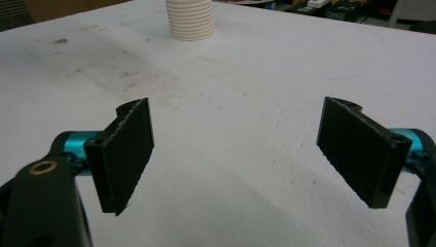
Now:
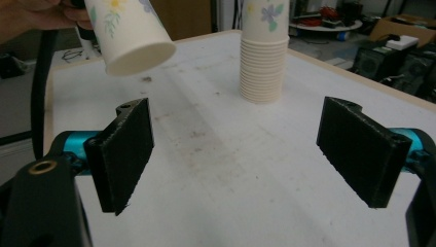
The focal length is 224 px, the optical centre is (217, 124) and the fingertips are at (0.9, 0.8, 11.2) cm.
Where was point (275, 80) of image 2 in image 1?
[207, 22]
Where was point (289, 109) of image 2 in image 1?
[225, 40]
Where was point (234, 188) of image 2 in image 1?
[178, 107]
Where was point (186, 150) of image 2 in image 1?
[118, 88]
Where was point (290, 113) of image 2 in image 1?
[227, 42]
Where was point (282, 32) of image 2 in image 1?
out of view
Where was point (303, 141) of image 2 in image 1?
[244, 59]
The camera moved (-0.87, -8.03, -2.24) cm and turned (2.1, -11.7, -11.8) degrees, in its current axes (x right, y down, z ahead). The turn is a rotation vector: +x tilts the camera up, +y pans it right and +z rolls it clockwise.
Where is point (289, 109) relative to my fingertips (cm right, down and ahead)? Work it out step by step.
Same point in image 1: (225, 40)
Lens distortion: small
Without the rotation = (225, 40) rotated by (-2.1, 11.7, 11.8) degrees = (288, 55)
Shift in y = 55 − 109 = -54 px
Pixels from centre = 55 − 124 = -69 px
Depth = (focal length × move down − pixels from centre × move ahead) ÷ shift = (224 × (-8.03) − (-69) × (-2.24)) ÷ (-54) = (-1798.72 − 154.56) ÷ (-54) = -1953.28 ÷ (-54) = 36.2 cm
Right of the camera = (x − centre x) × depth ÷ focal length = (289 − 217) × 36.2 ÷ 224 = 11.6 cm
Down from the camera = (y − centre y) × depth ÷ focal length = (109 − 124) × 36.2 ÷ 224 = -2.4 cm
Offset = (right, down, depth) − fingertips = (11.6, -2.4, 36.2) − (0.9, 0.8, 11.2) = (10.7, -3.2, 25.0) cm
Between the fingers? no
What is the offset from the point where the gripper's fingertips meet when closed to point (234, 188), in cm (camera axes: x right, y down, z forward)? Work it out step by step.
Same point in image 1: (178, 107)
Lens distortion: small
Without the rotation = (178, 107) rotated by (-2.1, 11.7, 11.8) degrees = (227, 113)
Shift in y = 113 − 188 = -75 px
Pixels from centre = 113 − 124 = -11 px
Depth = (focal length × move down − pixels from centre × move ahead) ÷ shift = (224 × (-8.03) − (-11) × (-2.24)) ÷ (-75) = (-1798.72 − 24.64) ÷ (-75) = -1823.36 ÷ (-75) = 24.3 cm
Right of the camera = (x − centre x) × depth ÷ focal length = (234 − 217) × 24.3 ÷ 224 = 1.8 cm
Down from the camera = (y − centre y) × depth ÷ focal length = (188 − 124) × 24.3 ÷ 224 = 6.9 cm
Offset = (right, down, depth) − fingertips = (1.8, 6.9, 24.3) − (0.9, 0.8, 11.2) = (0.9, 6.1, 13.1) cm
Between the fingers? no
